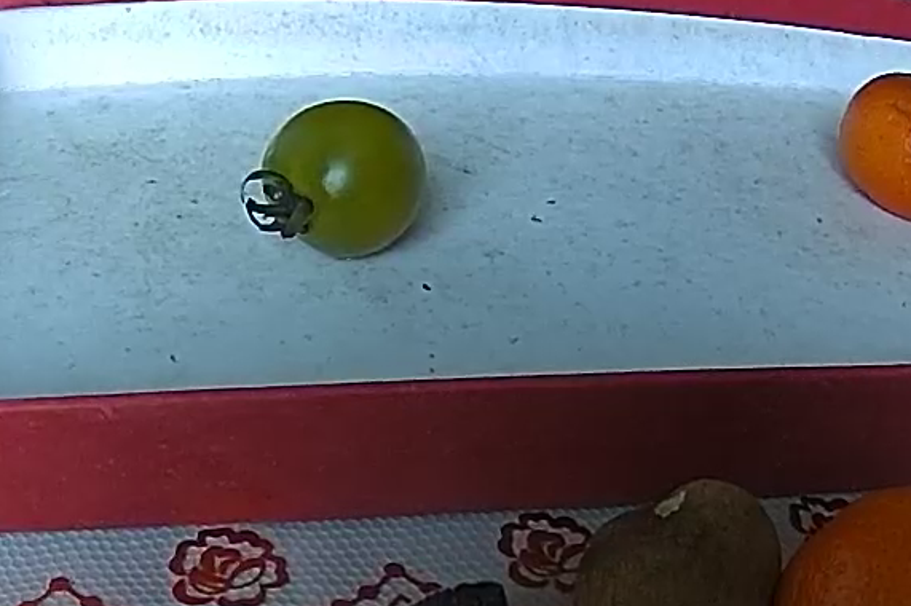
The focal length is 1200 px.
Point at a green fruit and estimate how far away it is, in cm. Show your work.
Location: (340, 176)
Edge pixels: (267, 149), (420, 203)
Apparent size = √((420 - 267)² + (203 - 149)²) = 162 px
Real size ≈ 3.4 cm
Depth = focal length · real size / apparent size = 1200 · 3.4 / 162 = 25.2 cm
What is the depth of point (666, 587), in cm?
15.5
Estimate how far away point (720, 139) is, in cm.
30.2
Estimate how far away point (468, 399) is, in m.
0.170
